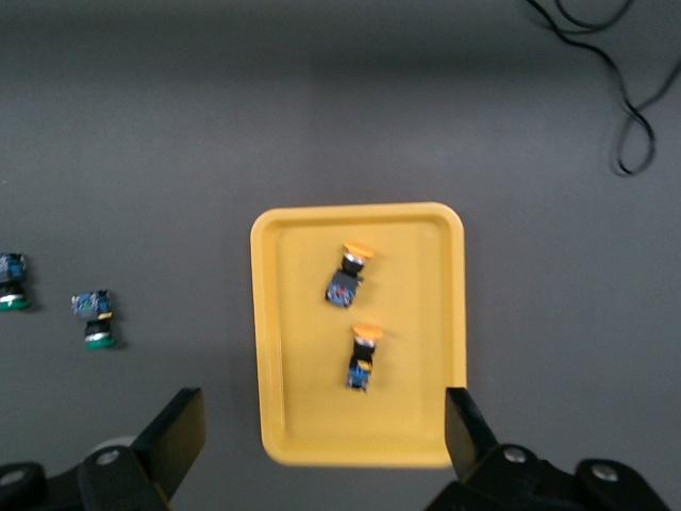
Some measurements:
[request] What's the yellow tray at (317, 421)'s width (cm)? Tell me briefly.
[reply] About 26 cm across.
